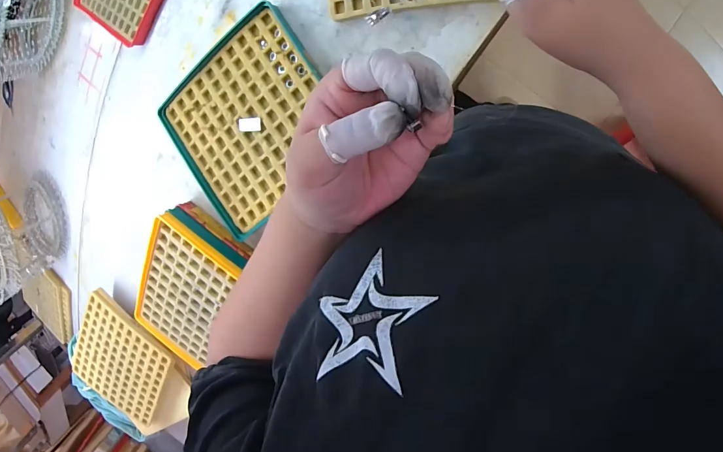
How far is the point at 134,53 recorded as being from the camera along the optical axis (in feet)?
2.025

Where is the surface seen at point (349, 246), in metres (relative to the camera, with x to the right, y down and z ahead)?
(-0.007, 0.012, 0.237)

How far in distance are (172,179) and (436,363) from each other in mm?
664

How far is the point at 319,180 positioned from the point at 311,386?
0.104m

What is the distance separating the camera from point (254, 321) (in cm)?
27.7

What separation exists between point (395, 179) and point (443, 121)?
6.2 cm

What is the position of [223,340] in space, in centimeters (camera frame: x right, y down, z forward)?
(-11.5, 9.1, 30.5)

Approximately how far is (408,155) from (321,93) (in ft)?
0.198

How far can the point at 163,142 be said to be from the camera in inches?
25.78

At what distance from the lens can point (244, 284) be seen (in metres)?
0.290

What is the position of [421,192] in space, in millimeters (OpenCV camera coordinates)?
(37, -21, 245)

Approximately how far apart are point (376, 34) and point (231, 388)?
1.510ft

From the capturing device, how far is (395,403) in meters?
0.170

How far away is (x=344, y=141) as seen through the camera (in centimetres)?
18.0

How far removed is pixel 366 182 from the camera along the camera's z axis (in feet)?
0.750

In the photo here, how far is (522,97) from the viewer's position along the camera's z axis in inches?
45.49

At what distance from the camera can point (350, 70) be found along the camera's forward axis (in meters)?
0.191
